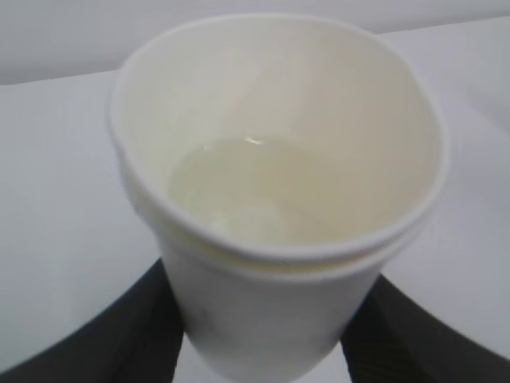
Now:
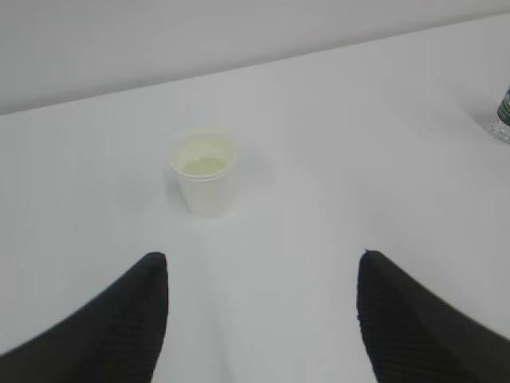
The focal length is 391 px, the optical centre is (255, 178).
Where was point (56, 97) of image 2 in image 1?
out of view
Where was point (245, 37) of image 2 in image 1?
[166, 17]
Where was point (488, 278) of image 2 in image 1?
out of view
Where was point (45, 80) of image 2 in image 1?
out of view
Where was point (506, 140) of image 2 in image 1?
out of view
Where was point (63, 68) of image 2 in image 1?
out of view
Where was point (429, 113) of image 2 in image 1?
[489, 154]
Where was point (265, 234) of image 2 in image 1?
out of view
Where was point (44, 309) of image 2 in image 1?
out of view
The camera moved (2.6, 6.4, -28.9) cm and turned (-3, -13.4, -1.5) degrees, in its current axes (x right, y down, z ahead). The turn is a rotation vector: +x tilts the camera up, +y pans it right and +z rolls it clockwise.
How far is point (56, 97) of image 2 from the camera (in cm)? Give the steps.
In image 1: out of view, so can't triangulate
Estimated depth ≈ 65.1 cm
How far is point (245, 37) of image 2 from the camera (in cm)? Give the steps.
In image 1: (166, 17)
Lens distortion: small
With the camera's turn undone = (166, 17) rotated by (3, 13.4, 1.5) degrees = (262, -4)
Disparity in y = -4 - 37 = -41 px
Pixels from centre = -4 - 178 = -182 px
Depth = (focal length * move down - pixels from centre * move ahead) / disparity = (391 * 6.4 - (-182) * (-28.9)) / (-41) = (2502.4 - 5259.8) / (-41) = -2757.4 / (-41) = 67.3 cm
